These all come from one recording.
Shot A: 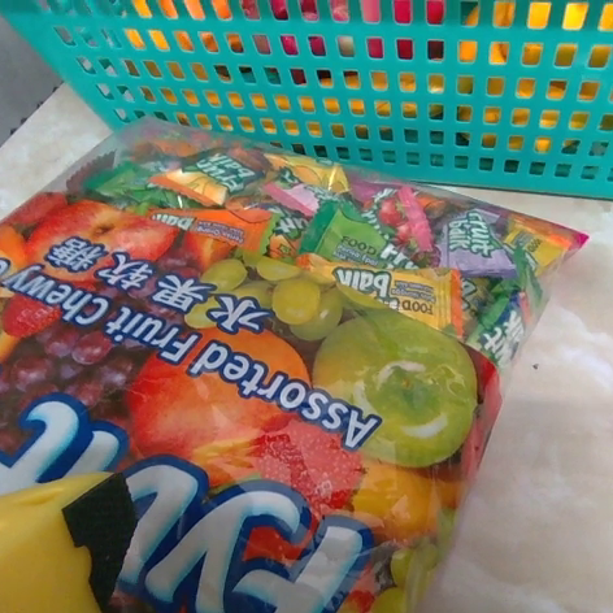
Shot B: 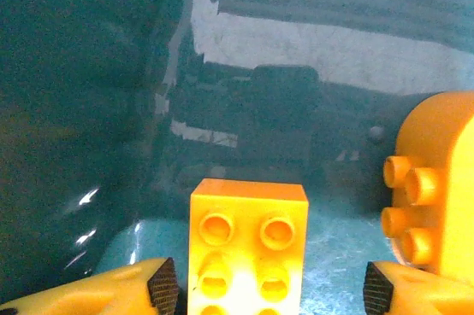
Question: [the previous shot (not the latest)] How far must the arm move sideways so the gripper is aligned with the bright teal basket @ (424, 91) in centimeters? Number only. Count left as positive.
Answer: -1.6

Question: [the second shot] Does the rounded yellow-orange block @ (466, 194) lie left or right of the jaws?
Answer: right

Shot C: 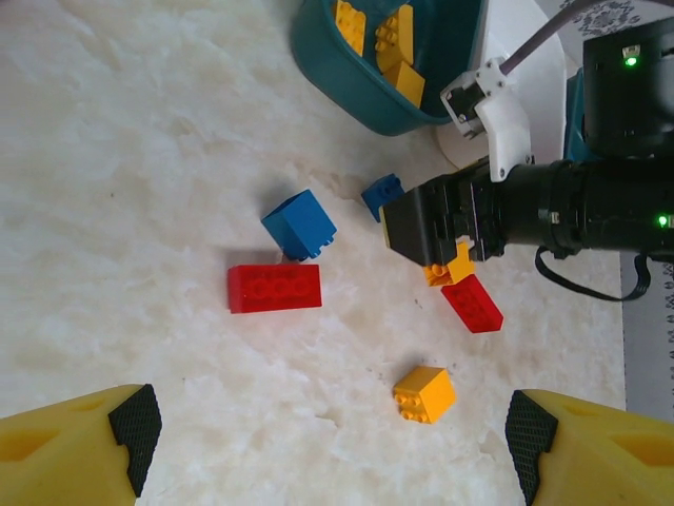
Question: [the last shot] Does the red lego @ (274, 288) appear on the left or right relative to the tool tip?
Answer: left

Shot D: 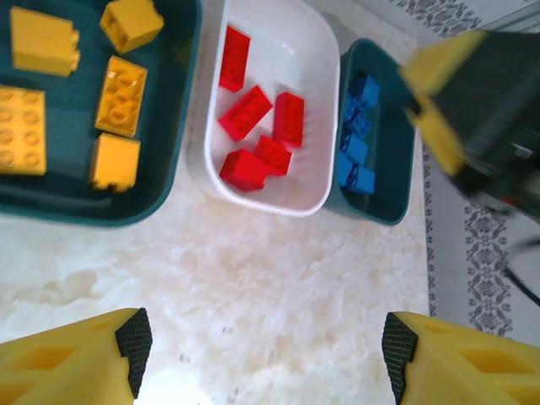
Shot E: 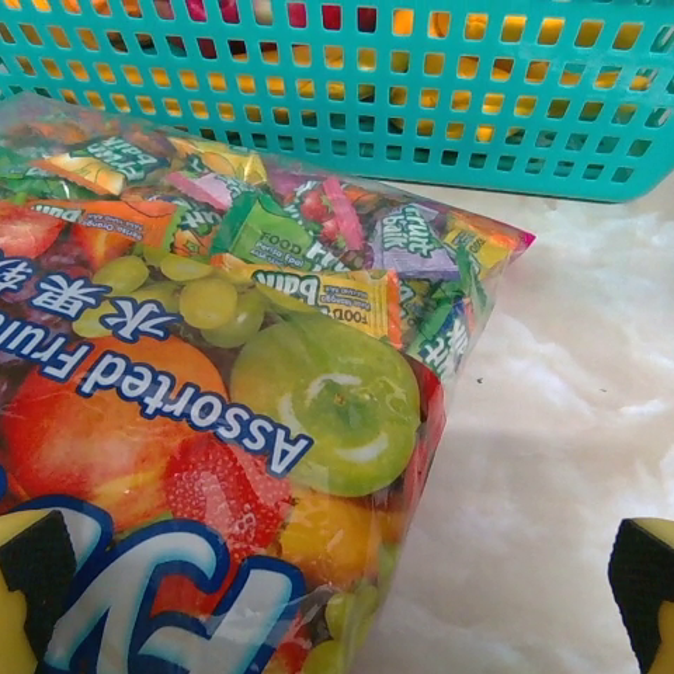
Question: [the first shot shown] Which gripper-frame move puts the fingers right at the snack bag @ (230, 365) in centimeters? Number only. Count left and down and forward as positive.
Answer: 3.6, -0.7, 3.5

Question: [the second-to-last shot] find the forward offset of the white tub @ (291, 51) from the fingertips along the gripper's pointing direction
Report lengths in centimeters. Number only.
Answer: 41.3

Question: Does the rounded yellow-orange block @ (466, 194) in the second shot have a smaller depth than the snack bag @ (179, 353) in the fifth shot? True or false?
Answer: True.

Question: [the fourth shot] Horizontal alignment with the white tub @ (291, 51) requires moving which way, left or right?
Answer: right

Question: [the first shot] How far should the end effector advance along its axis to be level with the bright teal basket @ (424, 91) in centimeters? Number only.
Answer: 13.7

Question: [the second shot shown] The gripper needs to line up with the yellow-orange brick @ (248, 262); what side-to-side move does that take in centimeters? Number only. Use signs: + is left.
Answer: 0.6

